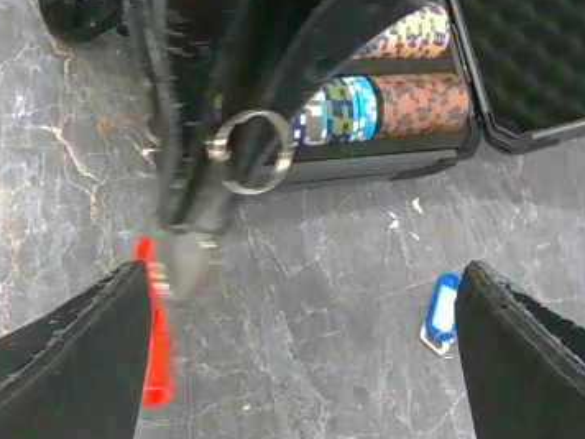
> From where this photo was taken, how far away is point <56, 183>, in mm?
392
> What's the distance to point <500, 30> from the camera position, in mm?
486
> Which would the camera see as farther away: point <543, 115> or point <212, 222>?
point <543, 115>
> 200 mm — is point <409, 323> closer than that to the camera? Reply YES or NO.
NO.
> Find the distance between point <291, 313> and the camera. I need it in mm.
433
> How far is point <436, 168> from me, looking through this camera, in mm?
475
